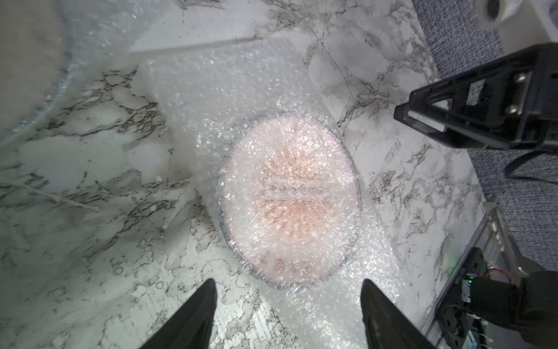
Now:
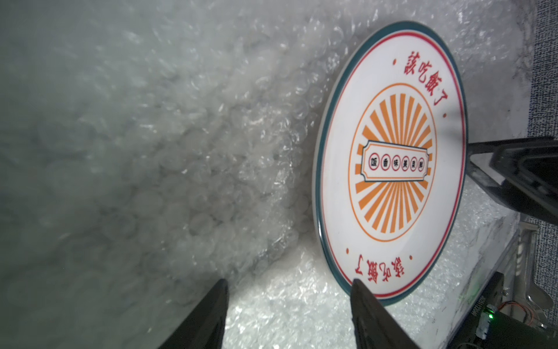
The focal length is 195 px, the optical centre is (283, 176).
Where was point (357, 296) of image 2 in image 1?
on the gripper
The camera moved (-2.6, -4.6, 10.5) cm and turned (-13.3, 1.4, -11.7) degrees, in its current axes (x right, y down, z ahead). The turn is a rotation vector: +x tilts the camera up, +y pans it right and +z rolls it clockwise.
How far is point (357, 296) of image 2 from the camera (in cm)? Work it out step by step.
In image 1: it moves with the camera, so can't triangulate
Depth: about 7.8 cm
